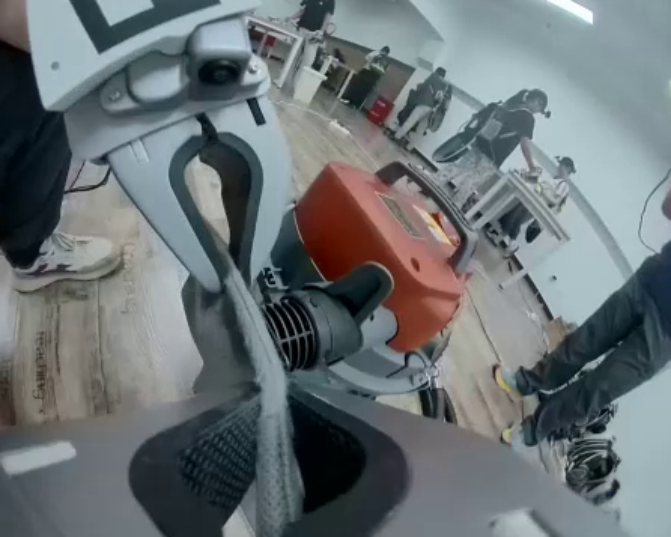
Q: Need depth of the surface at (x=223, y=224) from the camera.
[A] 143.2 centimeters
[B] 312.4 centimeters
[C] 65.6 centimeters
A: [C]
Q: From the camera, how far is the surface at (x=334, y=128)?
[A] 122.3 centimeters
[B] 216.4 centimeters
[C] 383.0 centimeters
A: [B]
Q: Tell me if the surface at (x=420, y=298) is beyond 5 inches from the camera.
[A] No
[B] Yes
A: [B]
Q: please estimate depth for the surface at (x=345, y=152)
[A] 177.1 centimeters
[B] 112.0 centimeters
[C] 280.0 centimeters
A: [A]
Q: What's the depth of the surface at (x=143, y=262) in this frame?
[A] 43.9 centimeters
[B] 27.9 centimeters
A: [A]
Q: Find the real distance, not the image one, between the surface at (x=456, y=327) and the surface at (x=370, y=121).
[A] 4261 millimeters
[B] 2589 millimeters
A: [A]
